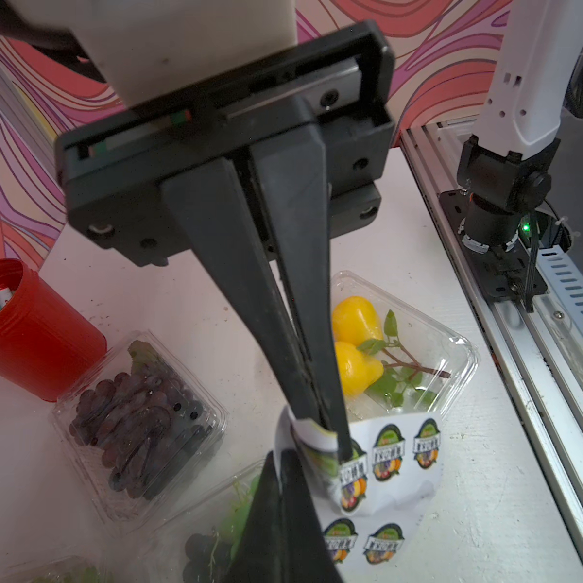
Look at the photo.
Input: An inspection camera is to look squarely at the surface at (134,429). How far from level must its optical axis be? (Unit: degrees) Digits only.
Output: 83
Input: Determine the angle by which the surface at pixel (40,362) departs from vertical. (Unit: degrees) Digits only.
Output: 0
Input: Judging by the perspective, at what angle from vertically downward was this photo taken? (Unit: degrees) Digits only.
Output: 39
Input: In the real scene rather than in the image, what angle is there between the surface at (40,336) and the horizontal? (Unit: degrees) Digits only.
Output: 88
